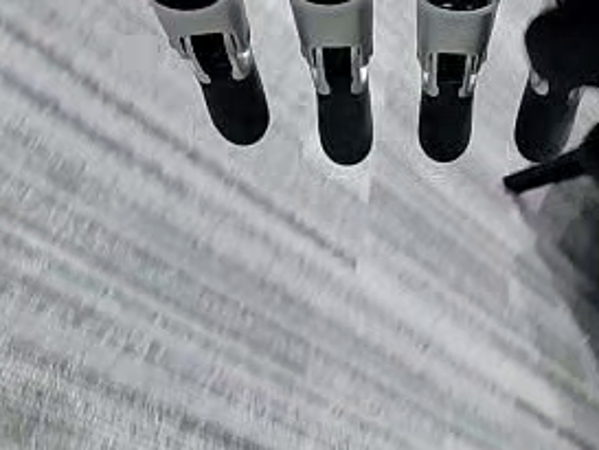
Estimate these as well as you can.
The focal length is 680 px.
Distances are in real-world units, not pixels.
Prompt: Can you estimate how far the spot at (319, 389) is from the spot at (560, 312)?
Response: 39.3 centimeters

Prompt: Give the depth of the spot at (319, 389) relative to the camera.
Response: 44.7 centimeters

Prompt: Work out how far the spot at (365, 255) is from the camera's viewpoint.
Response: 54.1 centimeters

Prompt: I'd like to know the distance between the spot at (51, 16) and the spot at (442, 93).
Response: 32.7 centimeters

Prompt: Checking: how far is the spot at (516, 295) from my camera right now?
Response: 67.9 centimeters

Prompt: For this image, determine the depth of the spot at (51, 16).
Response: 43.3 centimeters

